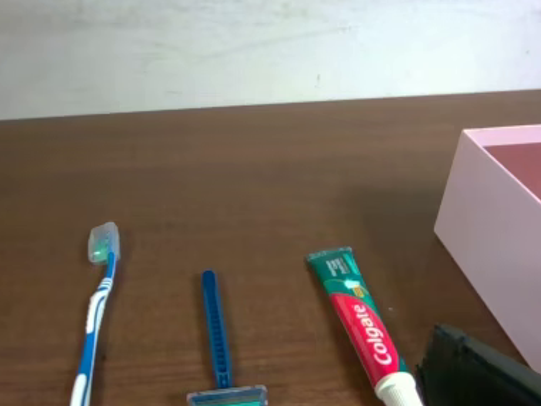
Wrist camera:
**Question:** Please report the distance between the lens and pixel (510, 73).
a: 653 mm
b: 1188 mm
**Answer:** a: 653 mm

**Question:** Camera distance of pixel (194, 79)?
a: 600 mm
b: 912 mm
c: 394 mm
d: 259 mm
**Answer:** a: 600 mm

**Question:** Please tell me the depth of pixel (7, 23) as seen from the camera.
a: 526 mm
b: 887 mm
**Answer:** a: 526 mm

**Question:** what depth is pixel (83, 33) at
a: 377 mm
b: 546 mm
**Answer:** b: 546 mm

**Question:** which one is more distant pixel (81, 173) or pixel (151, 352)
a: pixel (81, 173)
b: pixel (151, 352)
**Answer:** a: pixel (81, 173)

